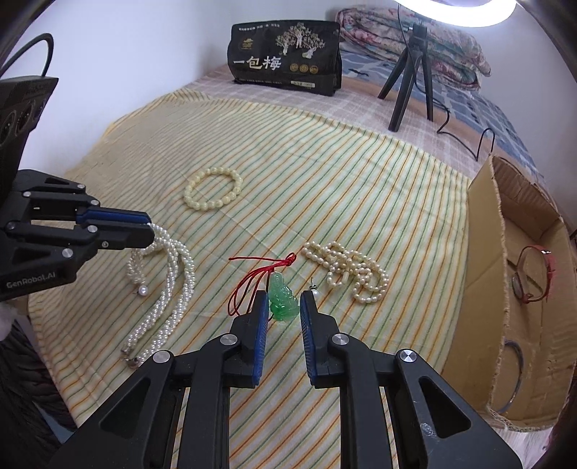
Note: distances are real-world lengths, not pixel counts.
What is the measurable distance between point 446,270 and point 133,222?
248 mm

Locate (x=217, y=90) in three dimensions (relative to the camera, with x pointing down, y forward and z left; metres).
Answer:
(-0.308, 0.369, 0.136)

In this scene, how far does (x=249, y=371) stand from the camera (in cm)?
6.7

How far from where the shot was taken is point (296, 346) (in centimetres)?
13.2

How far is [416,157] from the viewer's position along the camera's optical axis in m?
0.229

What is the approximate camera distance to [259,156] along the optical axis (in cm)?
23.4

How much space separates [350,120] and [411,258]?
22.5 cm

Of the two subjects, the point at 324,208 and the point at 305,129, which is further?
the point at 305,129

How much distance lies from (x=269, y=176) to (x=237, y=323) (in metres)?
0.160

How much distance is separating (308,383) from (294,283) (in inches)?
2.77

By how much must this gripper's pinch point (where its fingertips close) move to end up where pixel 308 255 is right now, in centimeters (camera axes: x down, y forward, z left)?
(-2.5, 3.5, -1.7)

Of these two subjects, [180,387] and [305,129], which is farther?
[305,129]

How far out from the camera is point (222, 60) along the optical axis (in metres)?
0.453

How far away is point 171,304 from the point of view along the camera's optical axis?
149 millimetres

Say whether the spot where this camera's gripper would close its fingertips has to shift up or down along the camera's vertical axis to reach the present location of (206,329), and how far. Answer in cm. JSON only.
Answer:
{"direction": "down", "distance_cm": 2.5}

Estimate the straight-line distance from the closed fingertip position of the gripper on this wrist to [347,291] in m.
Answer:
0.049

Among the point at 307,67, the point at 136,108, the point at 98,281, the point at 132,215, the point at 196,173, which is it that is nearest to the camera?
the point at 132,215

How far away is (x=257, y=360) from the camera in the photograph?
0.072 meters

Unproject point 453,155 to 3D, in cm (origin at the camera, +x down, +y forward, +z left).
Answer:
(-12.9, 24.7, -25.8)

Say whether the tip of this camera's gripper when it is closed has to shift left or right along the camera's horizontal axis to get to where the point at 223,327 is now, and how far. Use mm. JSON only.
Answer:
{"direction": "left", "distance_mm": 42}

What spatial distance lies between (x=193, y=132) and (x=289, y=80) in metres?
0.213

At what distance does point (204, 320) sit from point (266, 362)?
0.171ft

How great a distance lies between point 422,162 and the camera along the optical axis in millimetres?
225

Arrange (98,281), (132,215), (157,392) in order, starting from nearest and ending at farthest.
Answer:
1. (157,392)
2. (132,215)
3. (98,281)

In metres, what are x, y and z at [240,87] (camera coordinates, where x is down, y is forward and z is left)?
(-0.309, 0.367, 0.088)

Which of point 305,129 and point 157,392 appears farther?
point 305,129

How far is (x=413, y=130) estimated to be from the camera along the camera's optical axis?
27.4 centimetres
